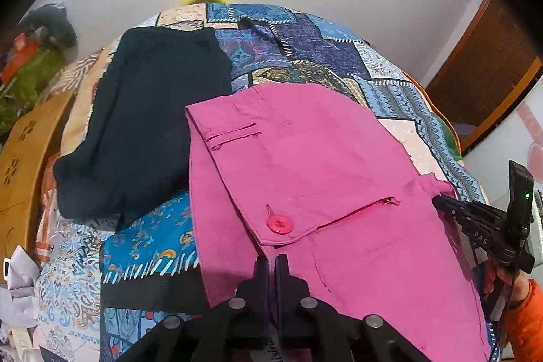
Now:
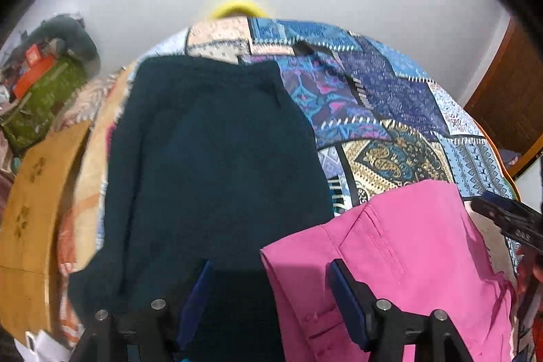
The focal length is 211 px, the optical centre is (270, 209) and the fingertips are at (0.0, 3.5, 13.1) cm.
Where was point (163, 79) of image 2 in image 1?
[137, 40]
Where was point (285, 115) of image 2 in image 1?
[213, 56]
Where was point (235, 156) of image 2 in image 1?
[176, 83]
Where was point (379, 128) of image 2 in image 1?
[287, 63]
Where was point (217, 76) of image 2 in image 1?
[169, 37]
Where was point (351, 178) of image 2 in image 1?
[251, 83]
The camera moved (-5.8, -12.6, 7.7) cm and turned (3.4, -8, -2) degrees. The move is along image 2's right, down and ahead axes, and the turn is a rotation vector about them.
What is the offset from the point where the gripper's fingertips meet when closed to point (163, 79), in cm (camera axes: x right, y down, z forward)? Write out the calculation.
Same point in image 1: (137, 40)
Lens distortion: too large to triangulate
Estimated depth ≈ 16.5 cm
Right of the camera ≈ -11.0 cm
Down from the camera ≈ -13.3 cm
Offset = (right, down, depth) − fingertips = (-11.0, -13.3, 16.5) − (0.0, 3.5, 13.1) = (-11.0, -16.8, 3.4) cm
Between the fingers? no
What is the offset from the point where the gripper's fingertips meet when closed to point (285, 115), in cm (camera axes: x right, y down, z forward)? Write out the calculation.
Same point in image 1: (213, 56)
Lens distortion: too large to triangulate
Estimated depth ≈ 18.9 cm
Right of the camera ≈ 1.5 cm
Down from the camera ≈ -9.1 cm
Offset = (right, down, depth) − fingertips = (1.5, -9.1, 18.9) − (0.0, 3.5, 13.1) = (1.5, -12.6, 5.8) cm
Between the fingers? no
